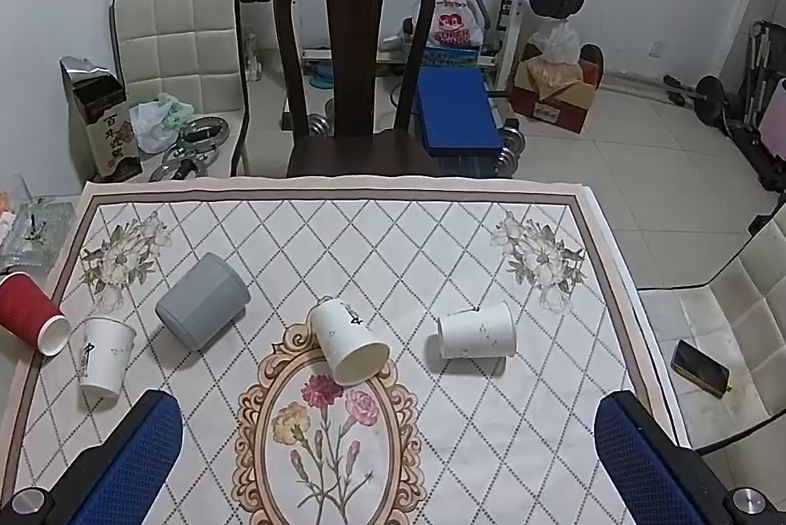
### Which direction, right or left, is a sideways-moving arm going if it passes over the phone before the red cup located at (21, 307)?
left

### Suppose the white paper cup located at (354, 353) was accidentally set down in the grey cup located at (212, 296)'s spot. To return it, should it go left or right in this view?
right

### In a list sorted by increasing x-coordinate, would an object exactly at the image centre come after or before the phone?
before

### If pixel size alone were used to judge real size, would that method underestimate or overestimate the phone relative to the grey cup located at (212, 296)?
underestimate

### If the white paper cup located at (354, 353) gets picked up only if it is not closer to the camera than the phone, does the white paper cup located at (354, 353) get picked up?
no

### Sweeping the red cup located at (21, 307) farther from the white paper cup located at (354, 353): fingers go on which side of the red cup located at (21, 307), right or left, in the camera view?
right

